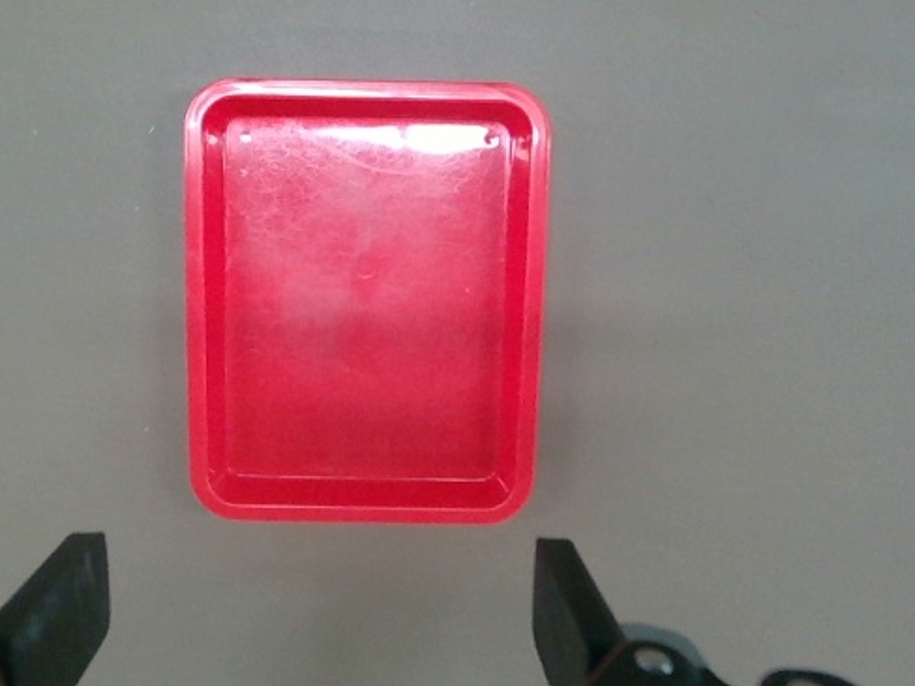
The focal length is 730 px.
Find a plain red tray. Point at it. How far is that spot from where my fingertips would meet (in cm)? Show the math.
Where the fingertips would meet: at (328, 553), depth ≈ 16.4 cm
Plain red tray: at (364, 216), depth ≈ 55.6 cm
Forward = object depth - fingertip depth = 55.6 - 16.4 = 39.2 cm
Right of the fingertips ≈ 0.2 cm
Down from the fingertips ≈ -11.6 cm
Distance = √(forward² + right² + down²) = √(39.2² + 0.2² + (-11.6)²) = 40.9 cm
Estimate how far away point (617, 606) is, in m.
0.601
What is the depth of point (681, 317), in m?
0.568
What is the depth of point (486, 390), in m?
0.574
